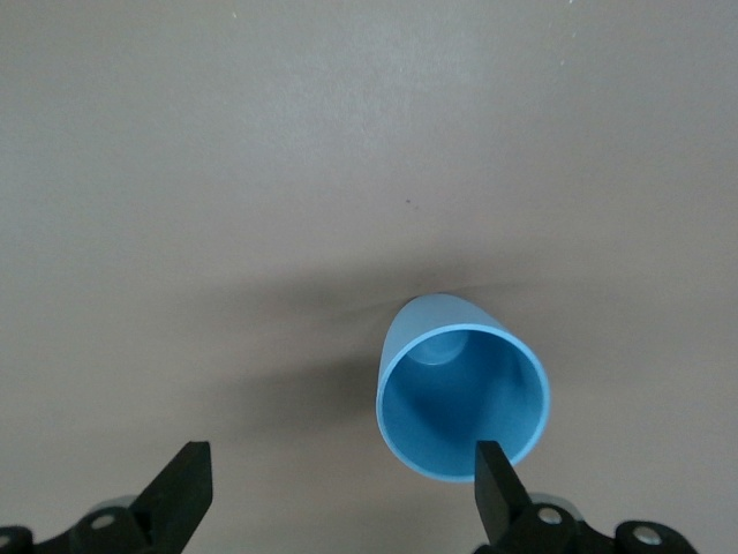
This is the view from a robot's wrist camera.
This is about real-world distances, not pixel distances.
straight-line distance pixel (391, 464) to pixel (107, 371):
204 mm.
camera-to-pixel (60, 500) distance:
321 mm.
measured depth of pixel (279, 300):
287 mm.
